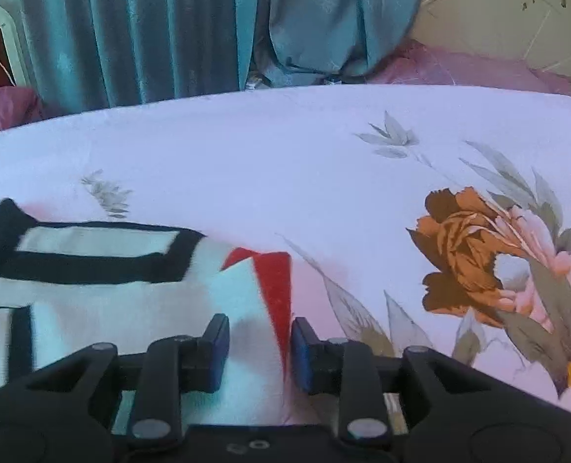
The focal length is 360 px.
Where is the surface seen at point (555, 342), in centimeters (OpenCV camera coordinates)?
(15.5, 6.1, 15.9)

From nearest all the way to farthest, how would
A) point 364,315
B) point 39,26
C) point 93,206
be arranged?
point 364,315 → point 93,206 → point 39,26

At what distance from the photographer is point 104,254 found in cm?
19.1

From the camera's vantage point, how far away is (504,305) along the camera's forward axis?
0.179m

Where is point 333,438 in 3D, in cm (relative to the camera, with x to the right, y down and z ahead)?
(0.9, 3.5, 5.6)

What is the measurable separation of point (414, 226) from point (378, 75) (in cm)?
115.3

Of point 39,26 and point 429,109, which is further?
point 39,26

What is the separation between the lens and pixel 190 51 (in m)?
1.189

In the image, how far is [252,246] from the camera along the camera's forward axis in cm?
20.7

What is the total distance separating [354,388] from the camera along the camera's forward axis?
0.073 m

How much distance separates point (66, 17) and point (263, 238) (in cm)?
134.2

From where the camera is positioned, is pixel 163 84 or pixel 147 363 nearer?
pixel 147 363

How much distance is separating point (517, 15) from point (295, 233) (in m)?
1.719

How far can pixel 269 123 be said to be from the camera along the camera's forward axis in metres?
0.301

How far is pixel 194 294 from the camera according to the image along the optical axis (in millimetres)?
170

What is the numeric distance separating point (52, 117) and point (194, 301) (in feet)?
4.895

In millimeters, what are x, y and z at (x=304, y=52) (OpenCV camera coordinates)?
(75, -618, 1160)

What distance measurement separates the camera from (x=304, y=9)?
1.080 meters

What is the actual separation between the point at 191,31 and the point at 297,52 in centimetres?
38.6

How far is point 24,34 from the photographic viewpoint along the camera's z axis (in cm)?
100.8

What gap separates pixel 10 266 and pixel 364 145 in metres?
0.270

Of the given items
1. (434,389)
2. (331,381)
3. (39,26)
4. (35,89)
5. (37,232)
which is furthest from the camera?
(35,89)

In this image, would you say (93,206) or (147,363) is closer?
(147,363)
